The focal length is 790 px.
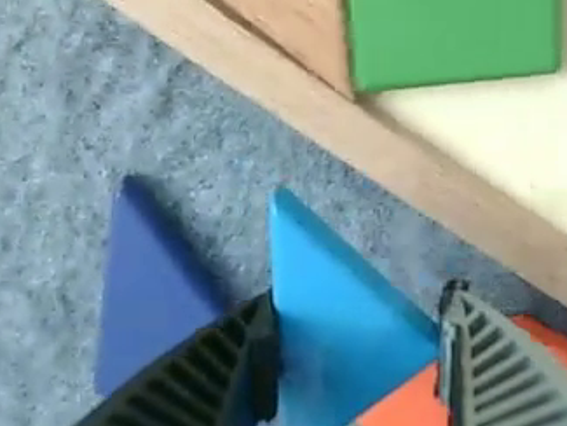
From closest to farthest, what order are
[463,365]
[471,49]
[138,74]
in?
[463,365] → [471,49] → [138,74]

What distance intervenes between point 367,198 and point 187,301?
4.2cm

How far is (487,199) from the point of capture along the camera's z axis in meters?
0.147

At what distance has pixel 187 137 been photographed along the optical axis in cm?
15.8

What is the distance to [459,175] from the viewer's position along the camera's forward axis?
0.481ft

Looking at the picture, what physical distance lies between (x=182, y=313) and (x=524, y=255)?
0.069 metres

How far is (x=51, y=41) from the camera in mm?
154

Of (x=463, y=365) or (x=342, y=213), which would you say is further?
(x=342, y=213)

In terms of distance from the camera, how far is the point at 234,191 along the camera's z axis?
161 millimetres

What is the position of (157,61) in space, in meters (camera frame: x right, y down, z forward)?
(-0.024, -0.029, 0.153)

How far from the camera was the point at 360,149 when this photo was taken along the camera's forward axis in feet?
0.478

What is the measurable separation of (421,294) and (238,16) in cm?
6.7

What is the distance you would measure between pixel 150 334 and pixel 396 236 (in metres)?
0.054

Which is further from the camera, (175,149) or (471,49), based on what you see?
(175,149)

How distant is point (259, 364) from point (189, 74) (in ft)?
0.206

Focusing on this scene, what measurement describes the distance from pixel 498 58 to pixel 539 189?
3.0cm

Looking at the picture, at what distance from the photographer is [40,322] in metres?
0.179

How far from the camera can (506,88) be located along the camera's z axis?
14.2 cm

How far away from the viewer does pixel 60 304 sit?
0.177 m

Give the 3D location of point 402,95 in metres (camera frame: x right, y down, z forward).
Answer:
(0.022, -0.022, 0.146)

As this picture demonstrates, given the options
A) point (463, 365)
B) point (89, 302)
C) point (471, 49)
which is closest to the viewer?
point (463, 365)

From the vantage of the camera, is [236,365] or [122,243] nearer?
[236,365]

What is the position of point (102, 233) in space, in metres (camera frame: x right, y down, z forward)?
(-0.038, 0.004, 0.169)
